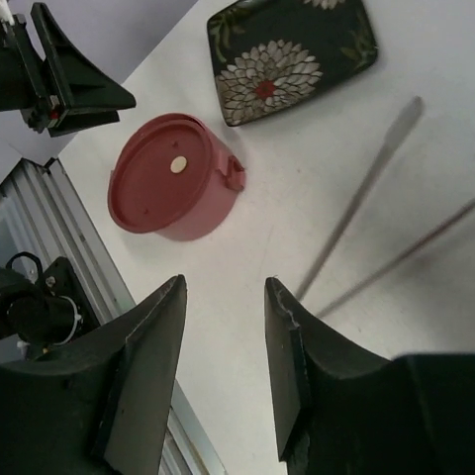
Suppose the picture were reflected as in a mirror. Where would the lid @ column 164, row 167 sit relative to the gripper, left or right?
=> right
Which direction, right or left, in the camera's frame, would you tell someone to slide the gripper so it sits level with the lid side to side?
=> left
